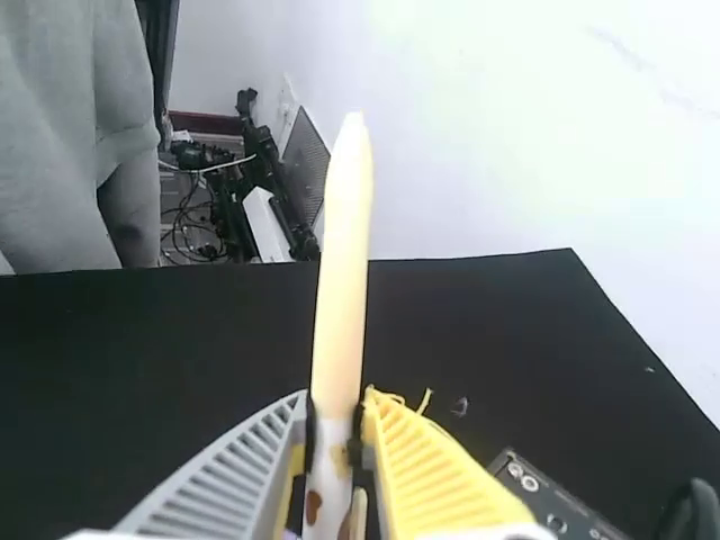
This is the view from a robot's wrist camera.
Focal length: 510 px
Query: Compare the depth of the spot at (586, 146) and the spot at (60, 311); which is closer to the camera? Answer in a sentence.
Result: In the depth comparison of the spot at (586, 146) and the spot at (60, 311), the closer one is the spot at (60, 311).
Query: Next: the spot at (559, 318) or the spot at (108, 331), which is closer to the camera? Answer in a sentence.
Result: Checking the spot at (559, 318) against the spot at (108, 331), the one with less depth is the spot at (108, 331).
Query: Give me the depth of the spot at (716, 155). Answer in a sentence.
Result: The depth of the spot at (716, 155) is 540 millimeters.
